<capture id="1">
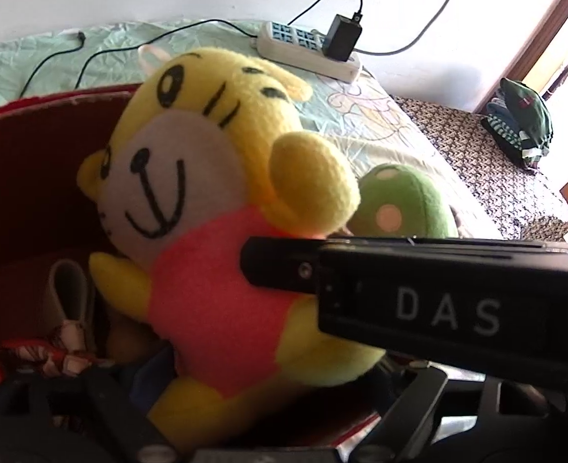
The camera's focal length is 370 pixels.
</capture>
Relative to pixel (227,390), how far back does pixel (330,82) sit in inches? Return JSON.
{"result_in": 16.5}

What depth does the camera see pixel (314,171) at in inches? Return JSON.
{"result_in": 4.7}

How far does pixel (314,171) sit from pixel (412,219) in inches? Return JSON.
{"result_in": 4.1}

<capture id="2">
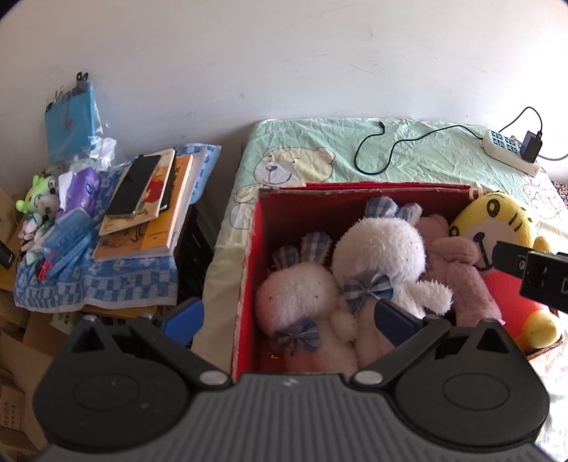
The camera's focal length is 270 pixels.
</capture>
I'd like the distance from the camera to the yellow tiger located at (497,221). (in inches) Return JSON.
{"result_in": 7.7}

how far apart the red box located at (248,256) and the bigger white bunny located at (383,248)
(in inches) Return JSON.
{"result_in": 4.2}

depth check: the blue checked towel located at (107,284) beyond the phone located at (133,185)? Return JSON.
{"result": false}

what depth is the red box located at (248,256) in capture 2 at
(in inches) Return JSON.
{"result_in": 8.4}

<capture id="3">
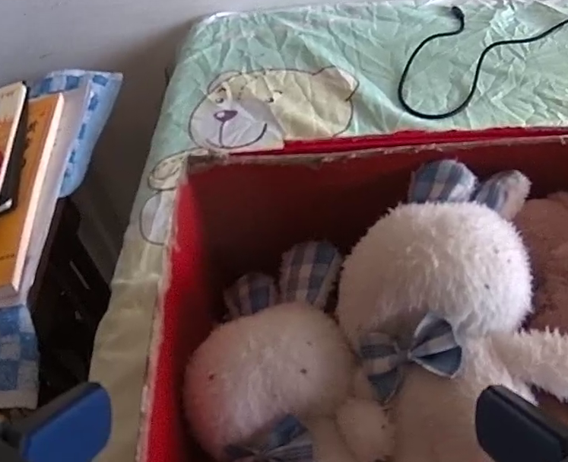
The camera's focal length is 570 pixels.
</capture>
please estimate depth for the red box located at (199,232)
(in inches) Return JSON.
{"result_in": 11.4}

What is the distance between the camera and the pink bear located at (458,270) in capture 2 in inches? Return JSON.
{"result_in": 7.5}

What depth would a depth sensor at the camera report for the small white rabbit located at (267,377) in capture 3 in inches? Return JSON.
{"result_in": 8.2}

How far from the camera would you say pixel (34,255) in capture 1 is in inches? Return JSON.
{"result_in": 8.5}

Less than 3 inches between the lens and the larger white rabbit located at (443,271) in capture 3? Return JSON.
{"result": false}

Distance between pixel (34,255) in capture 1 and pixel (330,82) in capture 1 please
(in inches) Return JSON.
{"result_in": 18.8}

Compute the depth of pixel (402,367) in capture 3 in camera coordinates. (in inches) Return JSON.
{"result_in": 7.8}

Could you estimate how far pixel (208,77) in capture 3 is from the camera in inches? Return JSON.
{"result_in": 21.6}

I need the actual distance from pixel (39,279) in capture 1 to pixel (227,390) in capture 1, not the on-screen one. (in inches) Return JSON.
{"result_in": 6.8}

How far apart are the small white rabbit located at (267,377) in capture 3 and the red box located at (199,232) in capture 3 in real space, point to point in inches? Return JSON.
{"result_in": 4.1}

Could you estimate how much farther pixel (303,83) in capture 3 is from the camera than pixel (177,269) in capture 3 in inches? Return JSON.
{"result_in": 11.0}

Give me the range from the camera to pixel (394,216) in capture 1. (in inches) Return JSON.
{"result_in": 8.1}

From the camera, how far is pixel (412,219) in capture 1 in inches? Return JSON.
{"result_in": 7.9}

